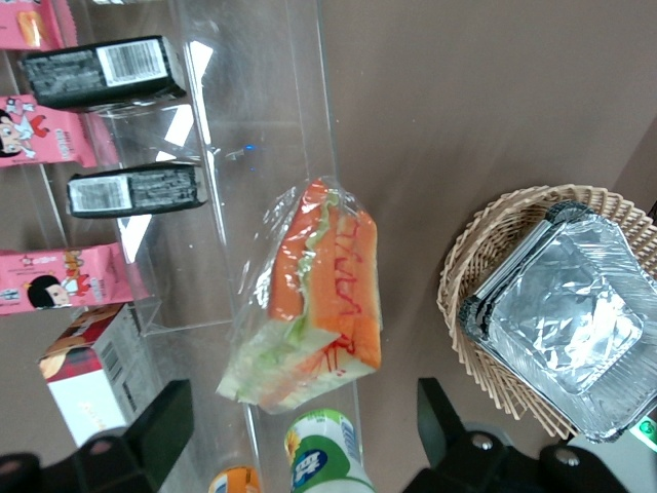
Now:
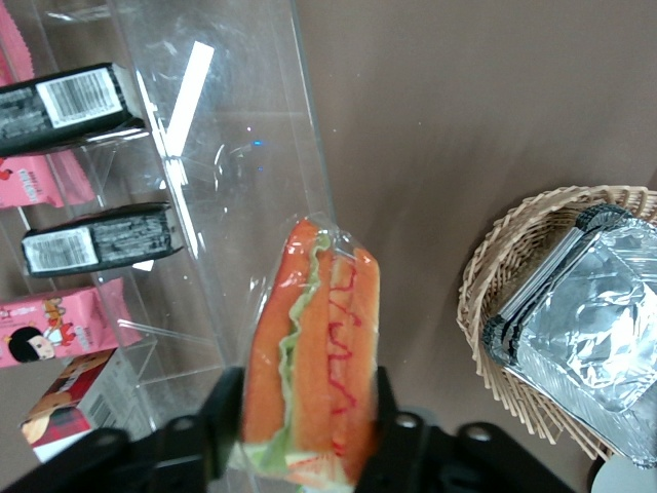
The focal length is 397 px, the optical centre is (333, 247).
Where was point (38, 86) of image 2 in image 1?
[98, 50]
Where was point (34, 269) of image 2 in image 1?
[75, 209]
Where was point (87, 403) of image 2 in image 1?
[100, 346]
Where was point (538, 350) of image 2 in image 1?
[508, 332]
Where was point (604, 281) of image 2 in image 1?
[568, 273]
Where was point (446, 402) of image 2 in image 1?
hidden
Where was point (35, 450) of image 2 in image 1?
[49, 385]
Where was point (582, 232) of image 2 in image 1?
[550, 224]
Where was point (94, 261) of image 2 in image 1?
[129, 206]
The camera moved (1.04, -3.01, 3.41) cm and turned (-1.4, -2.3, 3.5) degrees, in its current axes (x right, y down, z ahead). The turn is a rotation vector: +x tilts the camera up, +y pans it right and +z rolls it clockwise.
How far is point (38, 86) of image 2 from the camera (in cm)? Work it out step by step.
In image 1: (98, 50)
Lens distortion: small
Corrected for the turn = (98, 50) rotated by (1.4, 2.3, -3.5) degrees = (105, 57)
Shift in x = 105 - 38 = 67 px
Pixels from centre = 105 - 333 = -228 px
Depth = (focal length * move right - pixels from centre * move ahead) / shift = (397 * 1.04 - (-228) * 3.41) / 67 = (412.88 - (-777.48)) / 67 = 1190.36 / 67 = 17.8 cm
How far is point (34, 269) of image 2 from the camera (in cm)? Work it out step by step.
In image 1: (75, 209)
Lens distortion: small
Corrected for the turn = (75, 209) rotated by (1.4, 2.3, -3.5) degrees = (95, 215)
Shift in x = 95 - 34 = 61 px
Pixels from centre = 95 - 333 = -238 px
Depth = (focal length * move right - pixels from centre * move ahead) / shift = (397 * 1.04 - (-238) * 3.41) / 61 = (412.88 - (-811.58)) / 61 = 1224.46 / 61 = 20.1 cm
